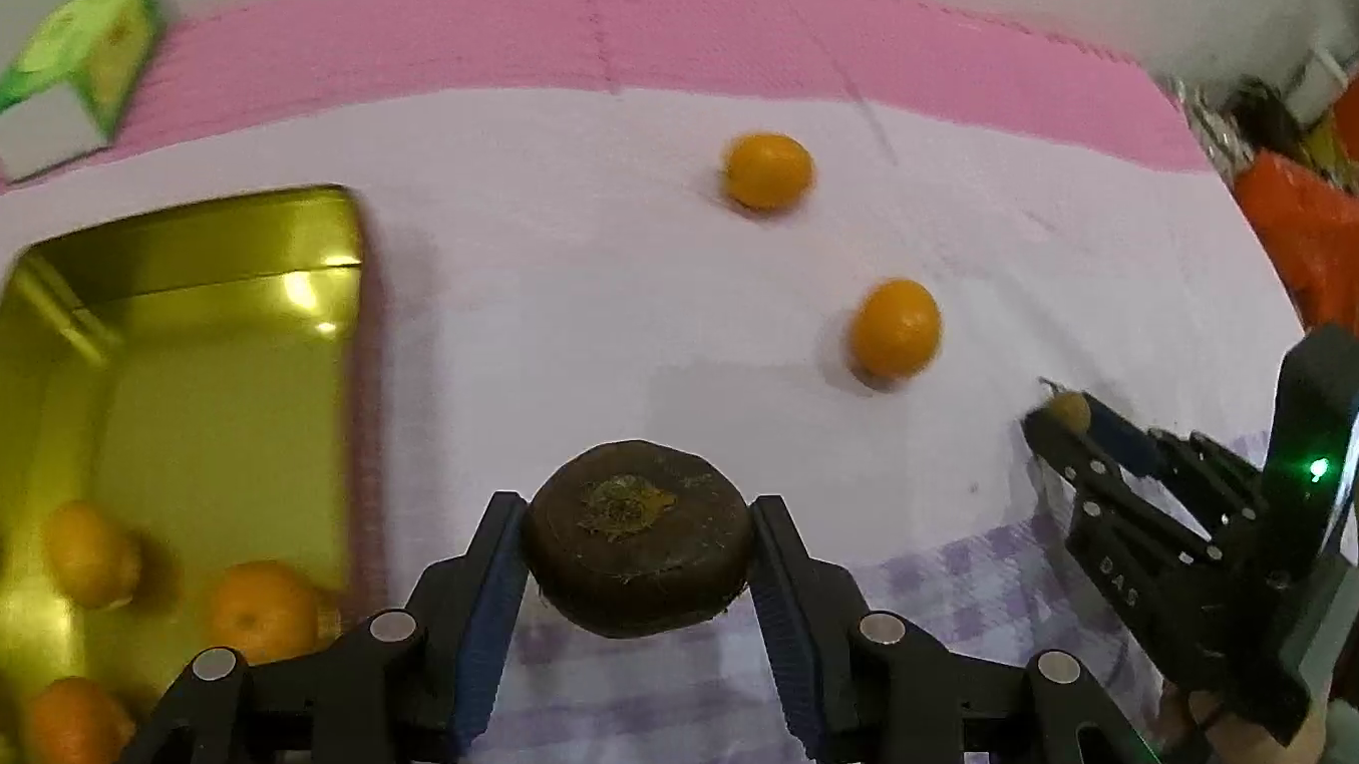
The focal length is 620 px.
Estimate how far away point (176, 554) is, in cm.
16.8
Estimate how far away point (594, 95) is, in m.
0.305
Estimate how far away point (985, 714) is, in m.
0.060
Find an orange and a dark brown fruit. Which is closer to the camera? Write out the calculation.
Orange: pixel (896, 328), depth ≈ 22.3 cm
Dark brown fruit: pixel (640, 536), depth ≈ 10.2 cm
Comparison: 10.2 < 22.3
Answer: dark brown fruit
